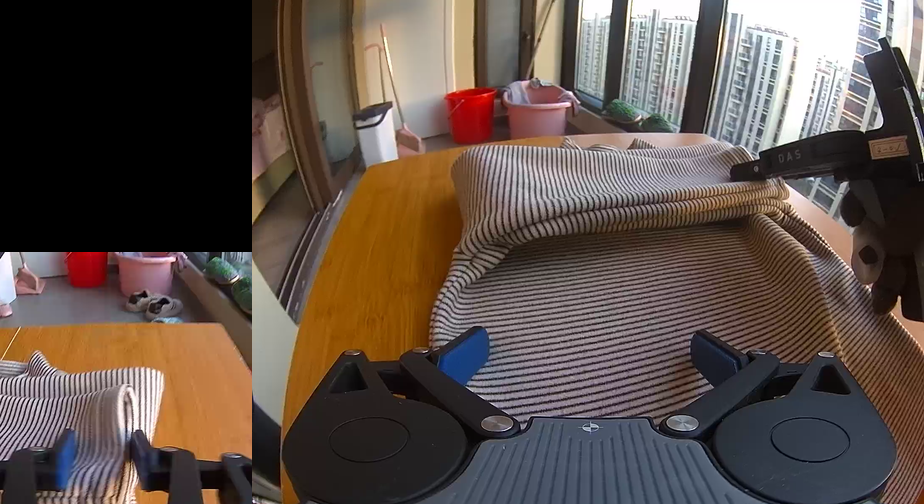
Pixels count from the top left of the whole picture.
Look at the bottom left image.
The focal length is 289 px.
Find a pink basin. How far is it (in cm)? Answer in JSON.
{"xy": [147, 266], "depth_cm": 155.8}
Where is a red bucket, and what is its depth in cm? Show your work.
Pixel: (86, 261)
Edges: (64, 263), (107, 261)
Apparent span = sqrt((107 - 64)^2 + (263 - 261)^2) = 43 px
Actual span ≈ 29.3 cm
Depth = focal length * actual span / apparent span = 289 * 29.3 / 43 = 196.9 cm
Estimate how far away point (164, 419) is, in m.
0.226
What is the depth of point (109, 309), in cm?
162.5
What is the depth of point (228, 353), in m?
0.295
